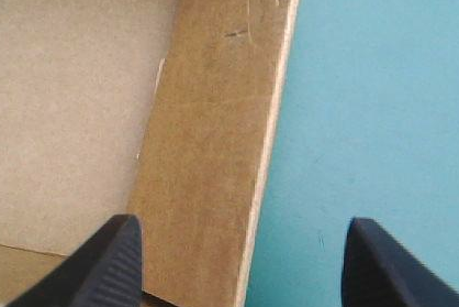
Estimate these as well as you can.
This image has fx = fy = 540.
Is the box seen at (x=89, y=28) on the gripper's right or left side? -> left
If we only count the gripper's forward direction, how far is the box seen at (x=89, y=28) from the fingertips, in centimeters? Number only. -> 23.0
